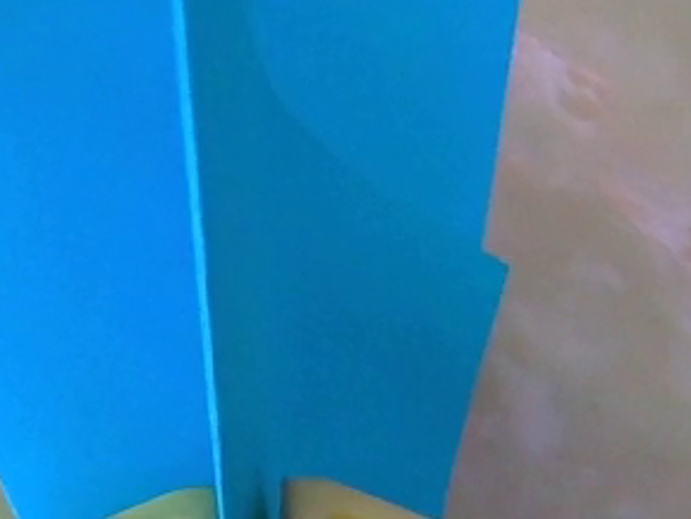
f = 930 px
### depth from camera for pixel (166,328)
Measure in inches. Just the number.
4.5

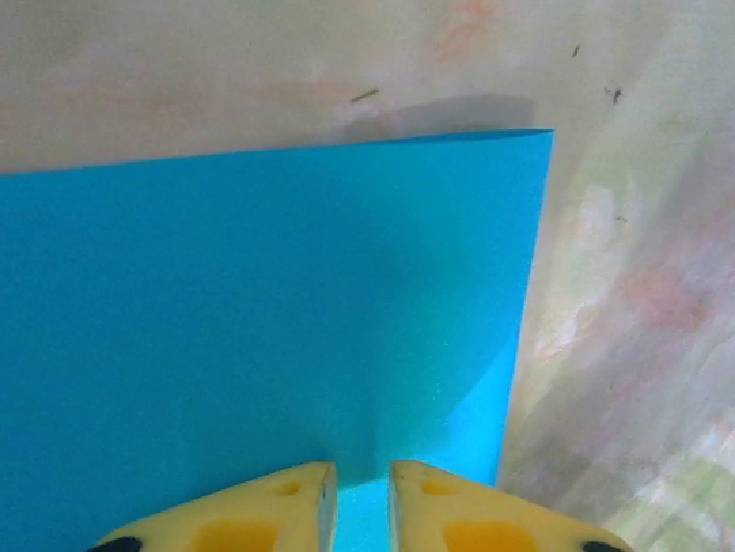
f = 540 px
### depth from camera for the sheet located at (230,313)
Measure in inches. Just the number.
2.7

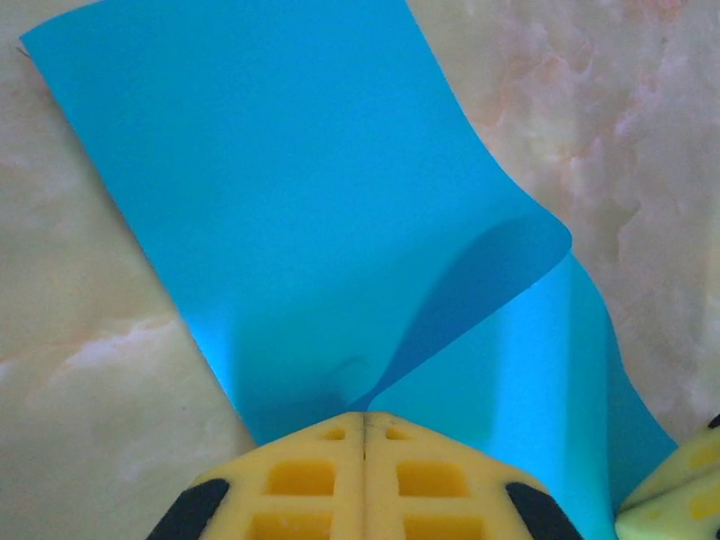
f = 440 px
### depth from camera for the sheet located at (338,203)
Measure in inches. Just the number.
4.1

